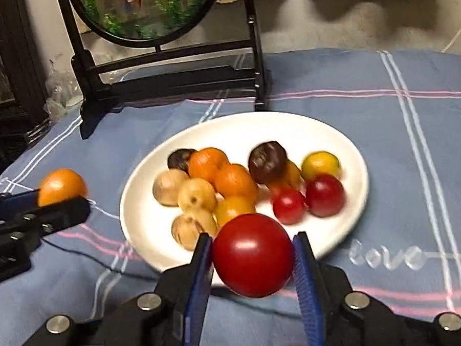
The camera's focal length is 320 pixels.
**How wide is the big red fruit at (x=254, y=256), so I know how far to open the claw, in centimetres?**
2.9 cm

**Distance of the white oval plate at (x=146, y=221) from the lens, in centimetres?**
31.4 cm

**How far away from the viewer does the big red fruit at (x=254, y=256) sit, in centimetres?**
10.6 cm

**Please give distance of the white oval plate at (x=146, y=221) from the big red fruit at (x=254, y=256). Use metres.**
0.239 m

